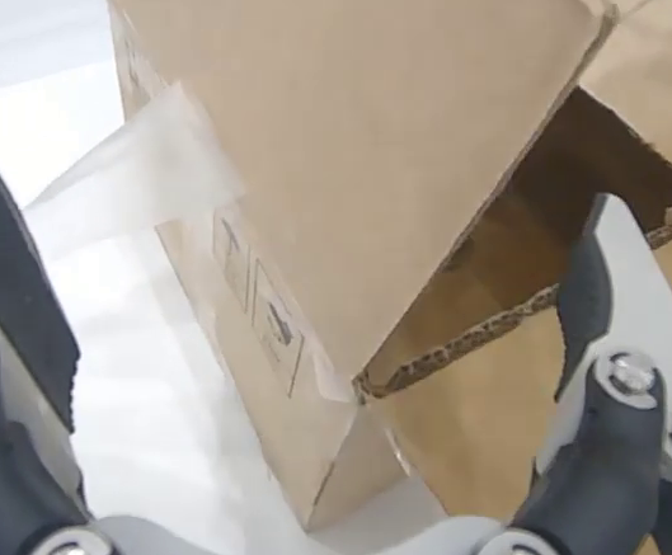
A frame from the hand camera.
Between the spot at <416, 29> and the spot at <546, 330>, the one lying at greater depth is the spot at <546, 330>.
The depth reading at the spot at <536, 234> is 16 inches.
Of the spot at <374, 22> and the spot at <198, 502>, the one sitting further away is the spot at <198, 502>.
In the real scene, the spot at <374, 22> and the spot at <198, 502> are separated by 10 inches, point to point.
